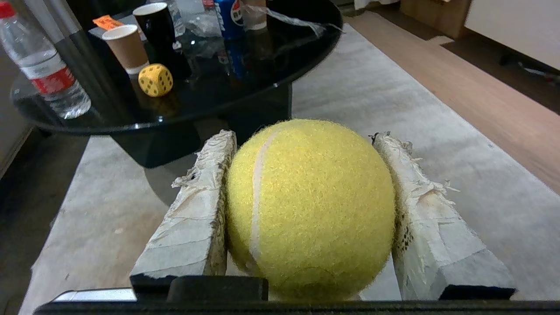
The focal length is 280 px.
How much is the width of the die in cm? Return JSON.
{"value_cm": 6.7}
Need depth of the pale rug from the camera. Use cm. Return JSON.
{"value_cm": 125.7}
